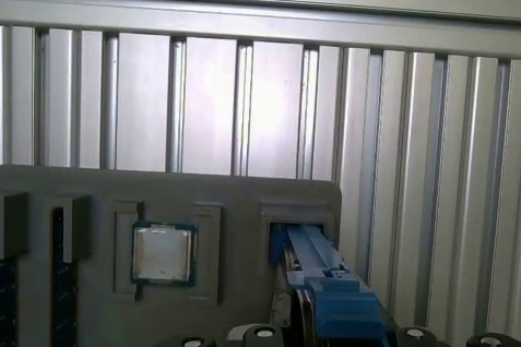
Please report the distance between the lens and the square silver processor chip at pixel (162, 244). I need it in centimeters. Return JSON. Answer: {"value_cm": 24.2}
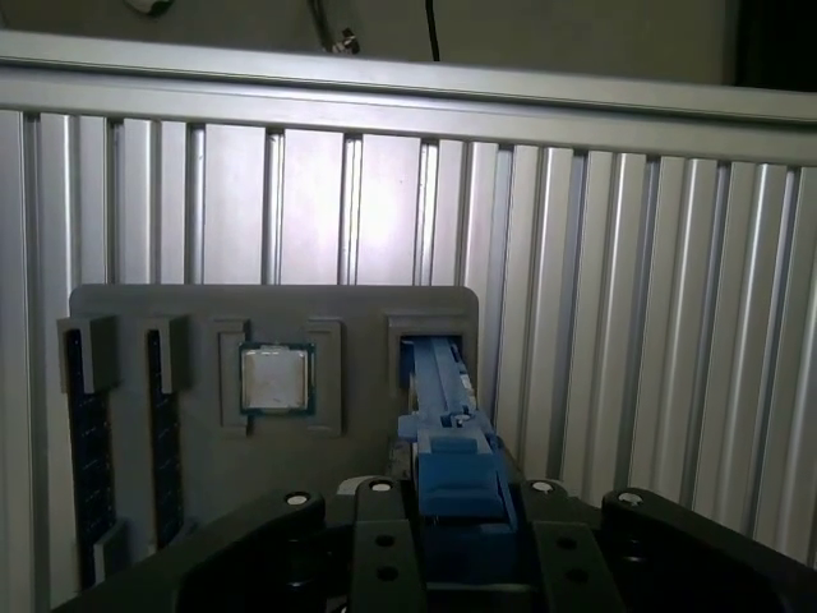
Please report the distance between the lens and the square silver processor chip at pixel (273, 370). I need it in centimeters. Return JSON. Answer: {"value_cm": 24.6}
